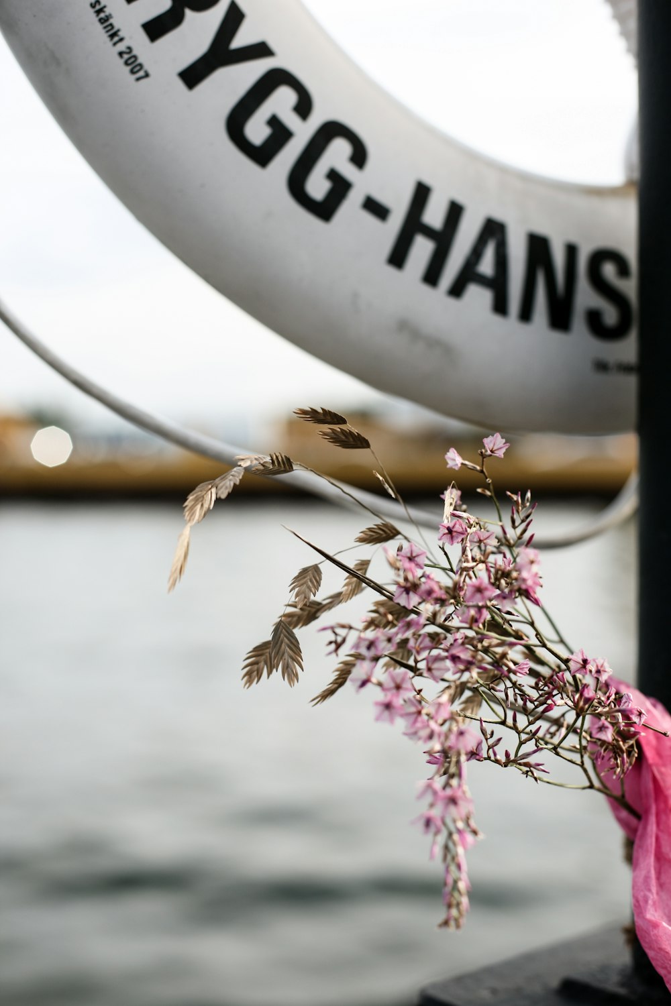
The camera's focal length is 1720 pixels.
The estimated depth of pixel [94, 33] from the camera is 934 mm.
The bouquet of dried flowers is at a depth of 730 mm.
In camera coordinates, pixel [544, 245] has a depth of 1089 mm.
The actual distance between pixel [94, 33] and the bouquet of dried flowers at [451, 650] is close to 418 mm.
The distance from the camera to pixel [659, 683] is 961 mm.
Judging by eye, pixel [324, 216] is 1002 mm from the camera.
